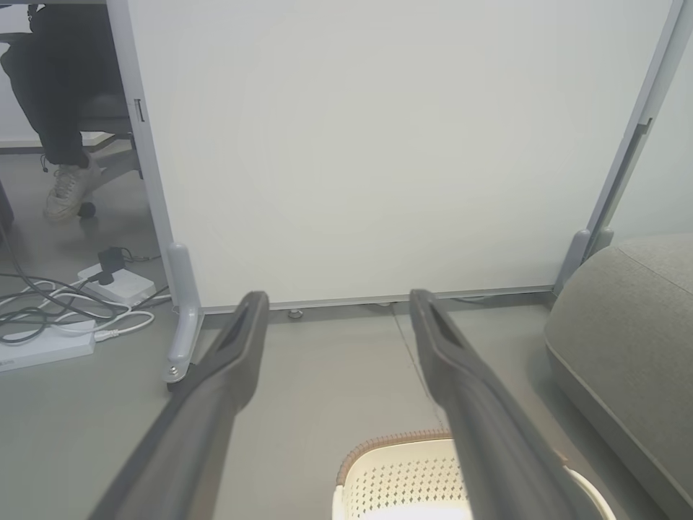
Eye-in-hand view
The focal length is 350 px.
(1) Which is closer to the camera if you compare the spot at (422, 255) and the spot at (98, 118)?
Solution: The spot at (422, 255).
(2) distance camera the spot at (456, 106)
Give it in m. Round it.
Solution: 0.68 meters.
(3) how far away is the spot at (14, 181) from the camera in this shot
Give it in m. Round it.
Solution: 1.77 meters.
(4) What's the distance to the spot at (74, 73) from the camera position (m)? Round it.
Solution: 1.18 meters.
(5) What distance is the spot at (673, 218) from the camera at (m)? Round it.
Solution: 0.92 meters.
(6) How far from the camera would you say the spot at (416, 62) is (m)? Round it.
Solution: 0.63 meters.
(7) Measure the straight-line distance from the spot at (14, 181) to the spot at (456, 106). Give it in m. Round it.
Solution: 2.22 meters.
